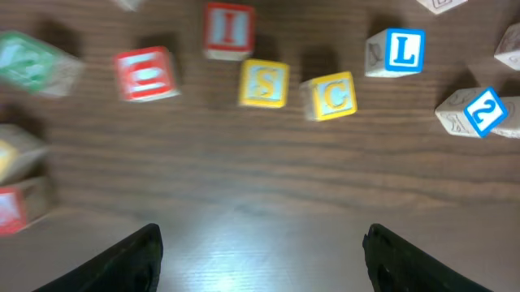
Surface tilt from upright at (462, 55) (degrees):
90 degrees
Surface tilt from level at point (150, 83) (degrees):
1 degree
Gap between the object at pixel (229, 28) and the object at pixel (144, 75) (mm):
23 millimeters
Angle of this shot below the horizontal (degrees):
80 degrees
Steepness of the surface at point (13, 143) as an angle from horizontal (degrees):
89 degrees
